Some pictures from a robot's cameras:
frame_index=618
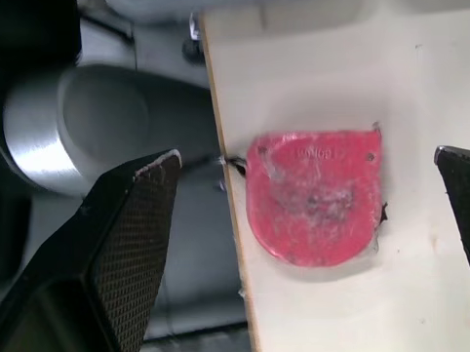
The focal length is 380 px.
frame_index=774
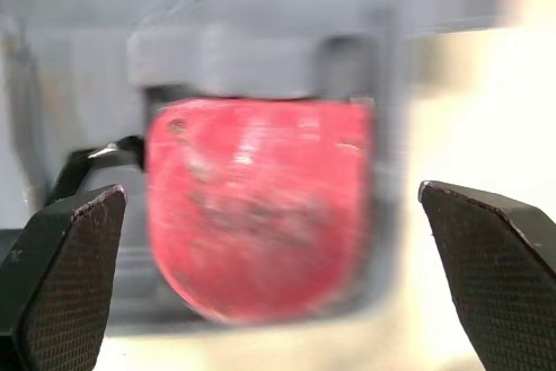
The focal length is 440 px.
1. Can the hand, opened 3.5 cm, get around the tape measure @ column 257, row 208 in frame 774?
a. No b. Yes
a
